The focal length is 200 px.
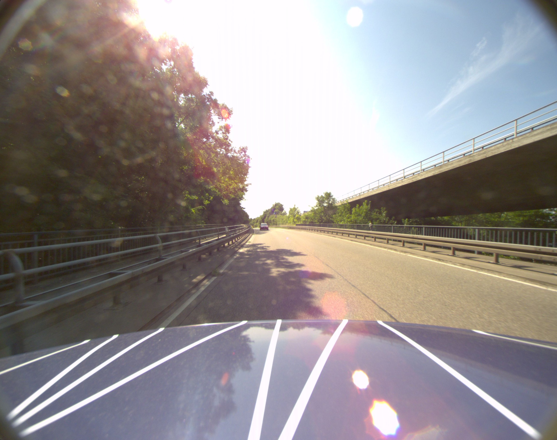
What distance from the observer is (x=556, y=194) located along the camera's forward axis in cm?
1320

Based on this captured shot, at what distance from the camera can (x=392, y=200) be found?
2894 centimetres

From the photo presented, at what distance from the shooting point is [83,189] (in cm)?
627

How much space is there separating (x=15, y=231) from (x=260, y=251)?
8.83 m

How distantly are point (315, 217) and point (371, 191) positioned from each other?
10.1 metres

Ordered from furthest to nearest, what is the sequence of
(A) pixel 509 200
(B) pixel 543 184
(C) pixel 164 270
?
(A) pixel 509 200
(B) pixel 543 184
(C) pixel 164 270

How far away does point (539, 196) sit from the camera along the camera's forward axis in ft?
45.9

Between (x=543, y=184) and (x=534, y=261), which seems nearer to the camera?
(x=534, y=261)

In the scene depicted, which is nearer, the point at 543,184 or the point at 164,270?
the point at 164,270

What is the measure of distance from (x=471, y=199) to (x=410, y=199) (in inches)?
284

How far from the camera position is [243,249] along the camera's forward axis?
39.3 feet

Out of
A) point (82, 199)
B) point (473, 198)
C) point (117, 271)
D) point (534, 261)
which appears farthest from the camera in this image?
point (473, 198)

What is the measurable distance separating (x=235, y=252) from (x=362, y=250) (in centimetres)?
683

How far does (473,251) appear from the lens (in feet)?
19.9

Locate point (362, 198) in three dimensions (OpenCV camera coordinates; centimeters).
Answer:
(1259, -366, 2977)

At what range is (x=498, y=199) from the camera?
54.2 ft

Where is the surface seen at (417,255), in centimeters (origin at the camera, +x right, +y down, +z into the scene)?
(565, 138, 802)

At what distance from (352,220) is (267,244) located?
10329 mm

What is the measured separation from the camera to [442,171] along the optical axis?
53.0 feet

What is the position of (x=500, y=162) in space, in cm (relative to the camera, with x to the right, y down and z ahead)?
(1539, -415, 1362)

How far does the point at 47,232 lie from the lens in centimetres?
605

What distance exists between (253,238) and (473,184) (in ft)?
69.1

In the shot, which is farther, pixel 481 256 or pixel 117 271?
pixel 117 271
